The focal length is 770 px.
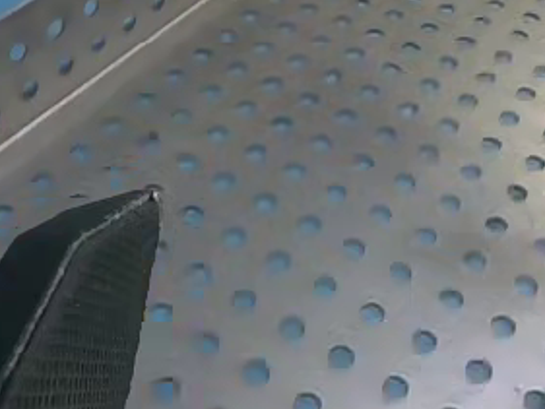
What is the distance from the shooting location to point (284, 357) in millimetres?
186

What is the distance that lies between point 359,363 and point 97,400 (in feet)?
0.360

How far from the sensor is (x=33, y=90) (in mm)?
242

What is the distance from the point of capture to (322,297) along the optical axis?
19.7 cm

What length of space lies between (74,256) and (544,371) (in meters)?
0.136

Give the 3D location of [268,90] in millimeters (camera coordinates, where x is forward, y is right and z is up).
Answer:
(258, -1, 39)

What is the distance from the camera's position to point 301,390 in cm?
18.0

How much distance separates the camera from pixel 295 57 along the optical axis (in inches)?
10.54

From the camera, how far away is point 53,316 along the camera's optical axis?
71mm

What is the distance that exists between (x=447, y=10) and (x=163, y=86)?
11.3 cm

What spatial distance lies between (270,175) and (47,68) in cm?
8.0

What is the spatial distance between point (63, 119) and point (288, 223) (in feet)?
0.281

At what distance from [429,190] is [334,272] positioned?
0.135 ft

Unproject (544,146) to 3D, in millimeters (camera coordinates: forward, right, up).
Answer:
(233, 85, 18)

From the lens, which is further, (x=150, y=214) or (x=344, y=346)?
(x=344, y=346)

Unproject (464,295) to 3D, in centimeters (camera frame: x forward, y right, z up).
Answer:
(19.6, 5.0, -2.4)

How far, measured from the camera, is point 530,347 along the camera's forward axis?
0.606ft

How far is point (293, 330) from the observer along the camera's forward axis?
191 millimetres

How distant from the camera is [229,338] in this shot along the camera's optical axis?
0.191 m
